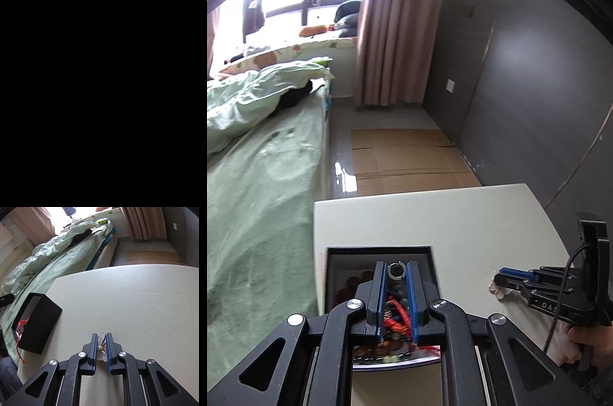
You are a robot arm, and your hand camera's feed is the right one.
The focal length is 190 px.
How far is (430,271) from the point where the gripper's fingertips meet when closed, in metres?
0.07

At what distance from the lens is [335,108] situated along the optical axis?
144.5 centimetres

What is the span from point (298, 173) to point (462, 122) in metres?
1.10

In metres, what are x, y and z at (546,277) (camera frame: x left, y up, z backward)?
(-0.179, -0.091, -0.187)

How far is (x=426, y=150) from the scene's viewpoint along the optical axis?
1202mm

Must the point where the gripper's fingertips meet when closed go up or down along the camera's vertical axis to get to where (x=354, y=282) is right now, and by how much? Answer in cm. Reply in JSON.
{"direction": "down", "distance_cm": 4.2}

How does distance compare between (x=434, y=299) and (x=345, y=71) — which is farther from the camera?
(x=345, y=71)

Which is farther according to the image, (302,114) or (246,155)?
(302,114)

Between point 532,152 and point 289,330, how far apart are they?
2.973 ft

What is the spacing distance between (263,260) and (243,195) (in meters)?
0.15

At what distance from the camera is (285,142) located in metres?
0.36

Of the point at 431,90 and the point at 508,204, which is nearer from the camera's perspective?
the point at 508,204

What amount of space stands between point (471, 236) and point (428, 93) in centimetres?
159.3

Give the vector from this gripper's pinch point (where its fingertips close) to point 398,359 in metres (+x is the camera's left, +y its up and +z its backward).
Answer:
(-0.002, -0.103, -0.010)

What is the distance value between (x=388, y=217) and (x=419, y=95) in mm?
1583

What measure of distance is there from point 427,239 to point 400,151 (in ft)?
3.11

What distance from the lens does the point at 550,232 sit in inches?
12.40

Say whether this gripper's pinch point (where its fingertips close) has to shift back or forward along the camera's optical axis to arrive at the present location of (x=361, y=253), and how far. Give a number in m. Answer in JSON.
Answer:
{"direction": "forward", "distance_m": 0.058}

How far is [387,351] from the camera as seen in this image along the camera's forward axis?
0.482 feet

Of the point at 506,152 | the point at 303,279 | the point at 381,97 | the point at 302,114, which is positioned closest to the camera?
the point at 303,279

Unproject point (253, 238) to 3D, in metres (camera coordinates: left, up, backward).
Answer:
(0.222, -0.046, -0.203)

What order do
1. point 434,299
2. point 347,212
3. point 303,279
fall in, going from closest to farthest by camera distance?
point 434,299 < point 303,279 < point 347,212

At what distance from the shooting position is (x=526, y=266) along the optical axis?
10.27 inches

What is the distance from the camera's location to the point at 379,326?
6.8 cm

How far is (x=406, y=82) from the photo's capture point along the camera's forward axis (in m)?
1.38

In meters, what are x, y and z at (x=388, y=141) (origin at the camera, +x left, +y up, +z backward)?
(0.137, 0.400, -1.197)

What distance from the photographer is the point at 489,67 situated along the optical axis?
2.609 feet
